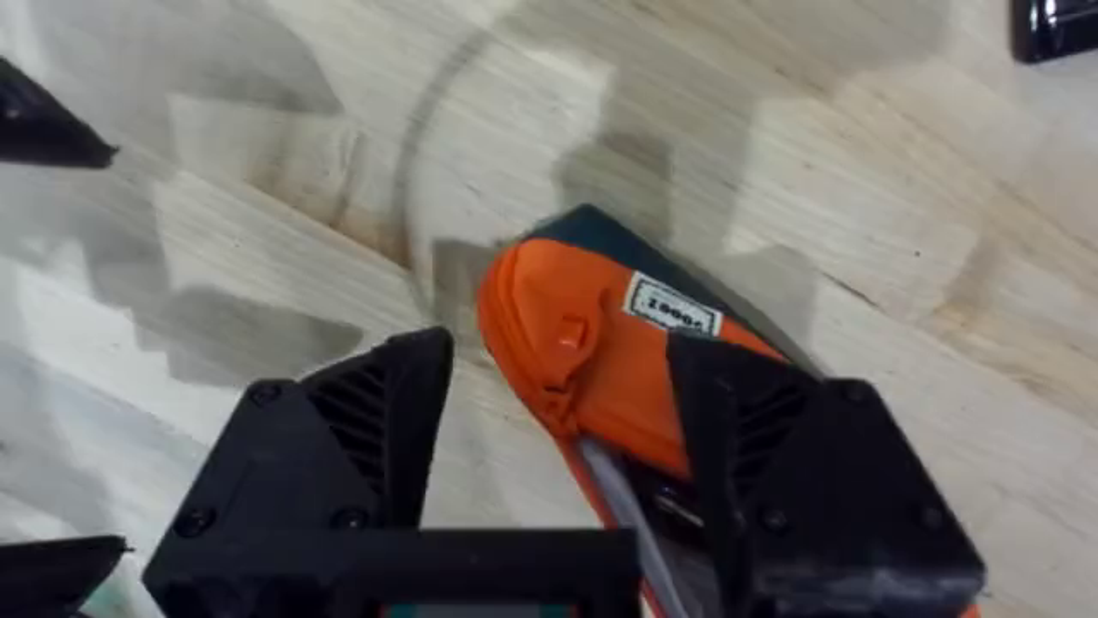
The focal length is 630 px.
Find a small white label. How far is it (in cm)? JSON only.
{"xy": [657, 302], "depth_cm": 23.2}
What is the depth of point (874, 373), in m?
0.28
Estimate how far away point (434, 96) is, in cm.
25.7
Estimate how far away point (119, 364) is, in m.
0.31
